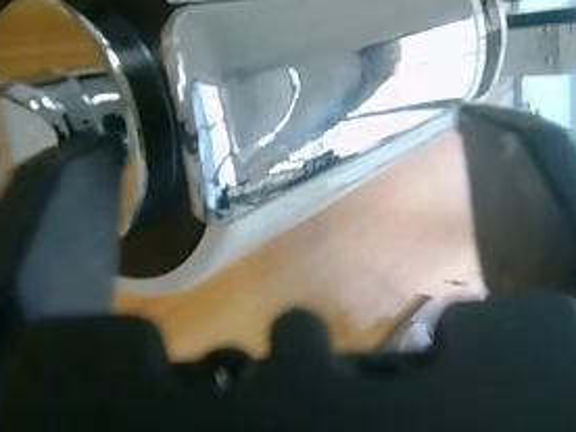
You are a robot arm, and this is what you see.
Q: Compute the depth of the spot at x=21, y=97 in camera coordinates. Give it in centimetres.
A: 13.5
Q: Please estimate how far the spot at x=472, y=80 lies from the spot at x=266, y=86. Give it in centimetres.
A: 12.0
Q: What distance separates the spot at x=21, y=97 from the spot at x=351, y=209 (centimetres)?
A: 50.7
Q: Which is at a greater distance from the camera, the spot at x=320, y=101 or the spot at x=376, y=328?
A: spot at x=376, y=328
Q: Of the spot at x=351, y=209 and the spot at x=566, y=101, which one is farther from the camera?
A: spot at x=566, y=101
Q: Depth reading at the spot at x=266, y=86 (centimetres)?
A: 14.4
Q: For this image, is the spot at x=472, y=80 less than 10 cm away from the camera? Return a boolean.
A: False
